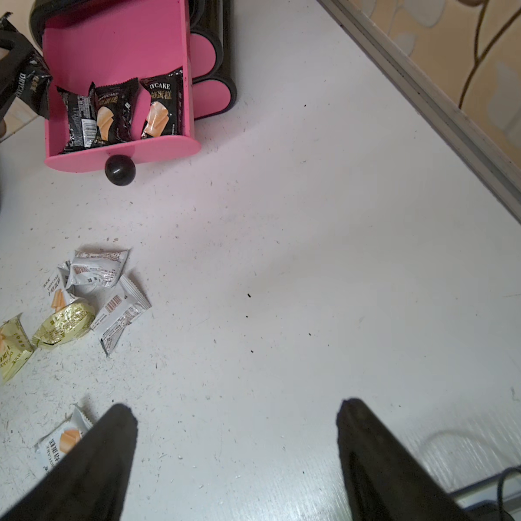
How far must the end effector travel sideways and vertically to aim directly at the black cookie packet near (80, 107), in cm? Answer: left: 16.2, up: 8.1
How far forward until the jaws are level with the black cookie packet near (80, 107), in cm? Number only. Answer: 28.1
Robot self-check: advance 10 cm in gripper direction; still short of the white packet near (126, 305)? Answer: Yes
Tell me which way, left or right, the TCP should go for the white packet near (126, 305). Answer: left
